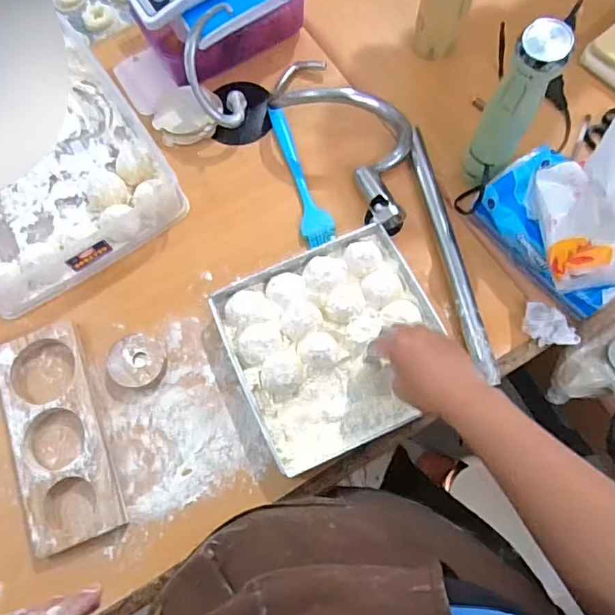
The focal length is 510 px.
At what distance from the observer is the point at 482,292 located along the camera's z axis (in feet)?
2.052

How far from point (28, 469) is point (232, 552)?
0.314 metres

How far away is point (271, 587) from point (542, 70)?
1.625ft

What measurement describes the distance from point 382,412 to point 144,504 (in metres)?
0.283

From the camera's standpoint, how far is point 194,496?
55.1cm

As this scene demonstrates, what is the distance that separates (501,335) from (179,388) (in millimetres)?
383

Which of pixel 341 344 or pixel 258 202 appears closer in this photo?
pixel 341 344

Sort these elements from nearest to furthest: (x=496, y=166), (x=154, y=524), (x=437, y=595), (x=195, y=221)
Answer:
(x=437, y=595) → (x=154, y=524) → (x=496, y=166) → (x=195, y=221)

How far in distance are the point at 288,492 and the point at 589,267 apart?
0.387 metres

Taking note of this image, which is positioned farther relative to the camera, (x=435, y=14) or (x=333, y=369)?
(x=435, y=14)

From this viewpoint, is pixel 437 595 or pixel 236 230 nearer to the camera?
pixel 437 595

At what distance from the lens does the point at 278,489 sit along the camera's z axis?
0.549 m

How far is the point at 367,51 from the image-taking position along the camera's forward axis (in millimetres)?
748

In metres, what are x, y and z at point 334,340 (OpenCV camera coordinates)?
(0.031, 0.038, 0.592)

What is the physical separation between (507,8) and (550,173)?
0.362 meters

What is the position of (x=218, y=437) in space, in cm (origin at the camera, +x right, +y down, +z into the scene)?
(-10.2, 14.8, 57.4)

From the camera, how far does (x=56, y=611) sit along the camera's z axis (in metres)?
0.287

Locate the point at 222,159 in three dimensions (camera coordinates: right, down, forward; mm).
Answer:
(-116, -201, 697)

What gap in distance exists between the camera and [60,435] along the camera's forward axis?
57.6cm

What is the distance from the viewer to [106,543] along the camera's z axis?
1.758ft

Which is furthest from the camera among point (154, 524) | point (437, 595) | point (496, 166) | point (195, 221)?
point (195, 221)

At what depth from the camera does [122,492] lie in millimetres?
549

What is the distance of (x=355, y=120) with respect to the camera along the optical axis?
0.679m
